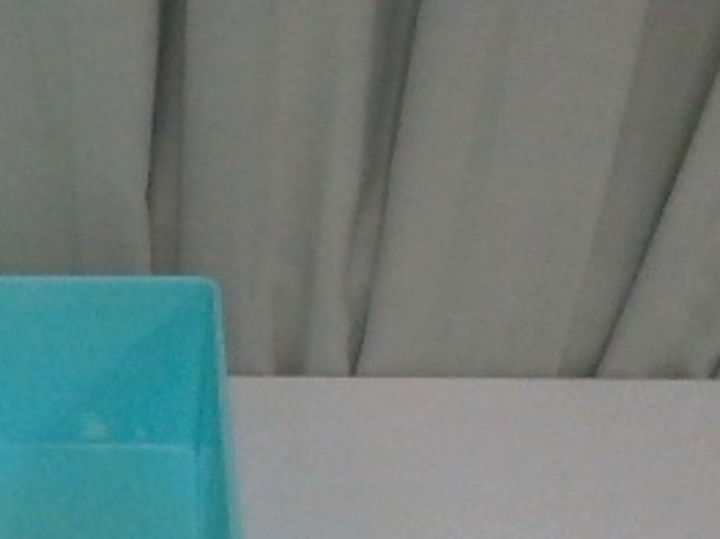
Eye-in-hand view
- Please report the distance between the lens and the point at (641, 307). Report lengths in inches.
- about 27.0 in
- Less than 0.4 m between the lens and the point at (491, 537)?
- no
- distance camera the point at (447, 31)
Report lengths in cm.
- about 58.6 cm
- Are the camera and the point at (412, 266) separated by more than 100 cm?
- no
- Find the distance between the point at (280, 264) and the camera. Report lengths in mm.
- about 630 mm
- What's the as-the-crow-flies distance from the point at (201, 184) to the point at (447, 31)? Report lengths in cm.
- about 14.6 cm
